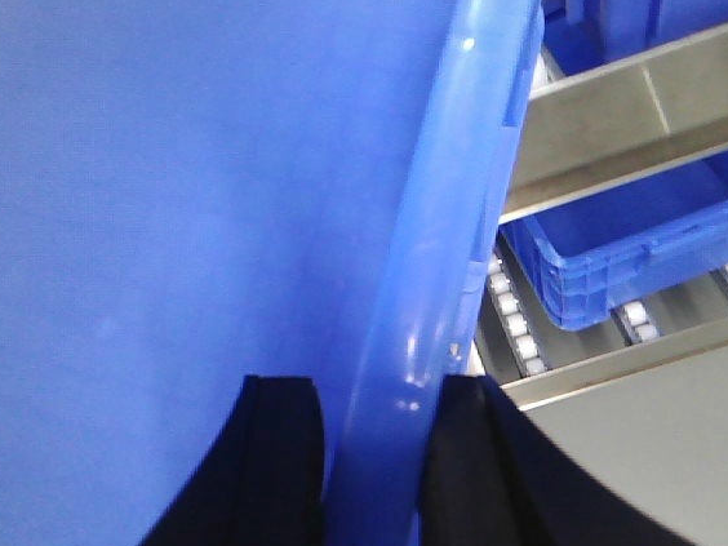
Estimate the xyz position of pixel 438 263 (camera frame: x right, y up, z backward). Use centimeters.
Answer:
(1.4, 0.2, -11.6)

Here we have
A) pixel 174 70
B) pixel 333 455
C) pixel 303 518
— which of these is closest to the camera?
pixel 303 518

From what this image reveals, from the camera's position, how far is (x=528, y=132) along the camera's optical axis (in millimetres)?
365

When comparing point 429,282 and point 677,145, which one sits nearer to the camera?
point 429,282

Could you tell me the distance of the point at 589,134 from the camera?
1.224 feet

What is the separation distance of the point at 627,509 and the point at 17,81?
0.350 meters

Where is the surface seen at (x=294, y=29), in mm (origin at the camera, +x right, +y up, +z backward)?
(-34, 121, -311)

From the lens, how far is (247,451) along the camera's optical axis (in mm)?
90

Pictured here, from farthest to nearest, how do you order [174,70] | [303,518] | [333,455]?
[174,70] → [333,455] → [303,518]

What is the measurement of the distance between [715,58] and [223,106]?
26.1cm

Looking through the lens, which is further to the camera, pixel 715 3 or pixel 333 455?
pixel 715 3

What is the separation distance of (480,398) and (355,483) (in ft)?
0.079

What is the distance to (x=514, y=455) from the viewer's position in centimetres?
8.7

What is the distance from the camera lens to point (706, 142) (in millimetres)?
377

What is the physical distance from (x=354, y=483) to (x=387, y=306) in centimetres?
3.0

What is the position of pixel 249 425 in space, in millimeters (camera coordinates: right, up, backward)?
(-17, -22, -95)

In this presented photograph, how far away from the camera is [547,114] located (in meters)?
0.356

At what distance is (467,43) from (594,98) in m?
0.263

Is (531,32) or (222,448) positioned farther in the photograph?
(531,32)

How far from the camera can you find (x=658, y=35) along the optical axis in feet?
1.164

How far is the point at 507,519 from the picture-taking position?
0.081 metres

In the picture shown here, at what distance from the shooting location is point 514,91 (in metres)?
0.130

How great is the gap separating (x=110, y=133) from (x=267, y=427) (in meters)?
0.262
